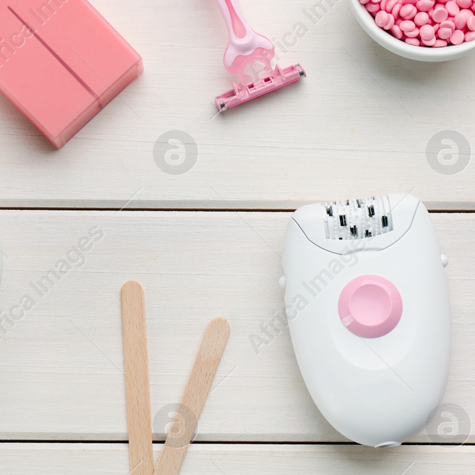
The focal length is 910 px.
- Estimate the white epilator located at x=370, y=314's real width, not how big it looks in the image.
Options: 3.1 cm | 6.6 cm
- 6.6 cm
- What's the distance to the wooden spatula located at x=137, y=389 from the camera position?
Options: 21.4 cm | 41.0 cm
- 41.0 cm
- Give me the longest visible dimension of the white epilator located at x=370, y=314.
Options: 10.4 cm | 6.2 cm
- 10.4 cm
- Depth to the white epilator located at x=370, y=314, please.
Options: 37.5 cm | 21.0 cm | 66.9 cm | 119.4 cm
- 37.5 cm
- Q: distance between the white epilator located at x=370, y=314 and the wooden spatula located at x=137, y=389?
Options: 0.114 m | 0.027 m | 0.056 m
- 0.114 m
